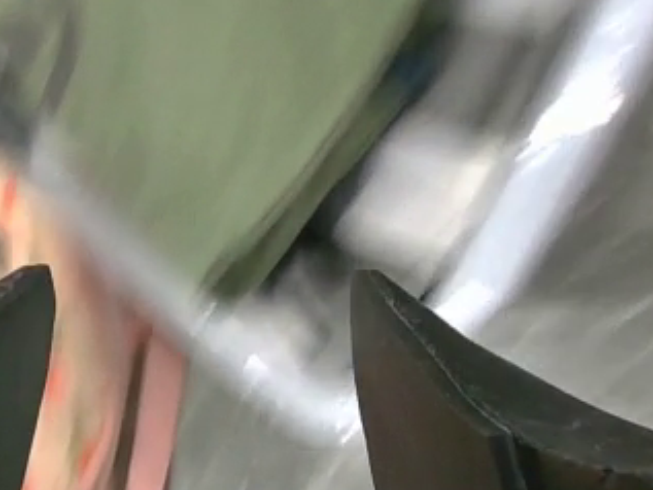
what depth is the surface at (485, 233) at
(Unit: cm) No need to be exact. 22 cm.
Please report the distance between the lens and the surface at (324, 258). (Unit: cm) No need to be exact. 26 cm.
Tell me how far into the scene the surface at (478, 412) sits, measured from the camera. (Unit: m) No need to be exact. 0.08 m.
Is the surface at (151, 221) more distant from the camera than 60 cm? No.
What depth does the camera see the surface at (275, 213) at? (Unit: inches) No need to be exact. 10 in.
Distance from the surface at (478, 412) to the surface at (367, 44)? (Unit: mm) 169 mm.
